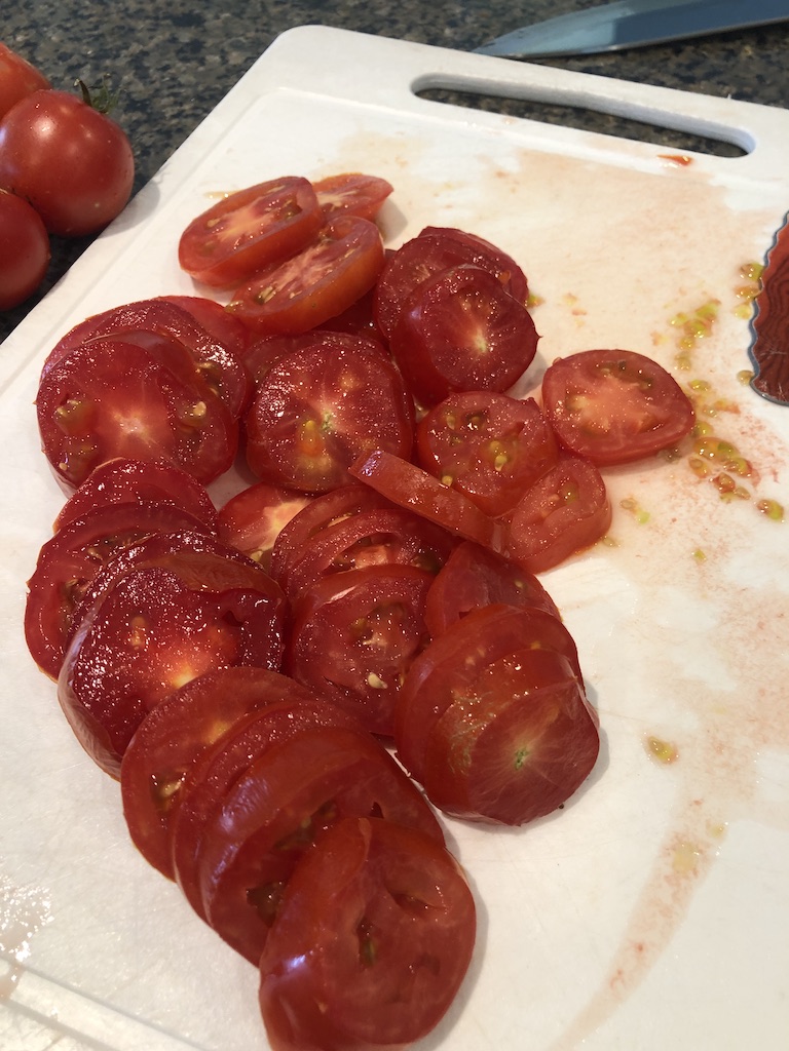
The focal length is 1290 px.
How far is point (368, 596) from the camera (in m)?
0.310
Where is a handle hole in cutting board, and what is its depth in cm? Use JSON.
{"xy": [585, 122], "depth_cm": 45.0}
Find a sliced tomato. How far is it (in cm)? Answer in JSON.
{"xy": [294, 822], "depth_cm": 26.6}
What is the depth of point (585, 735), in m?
0.300
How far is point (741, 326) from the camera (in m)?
0.385
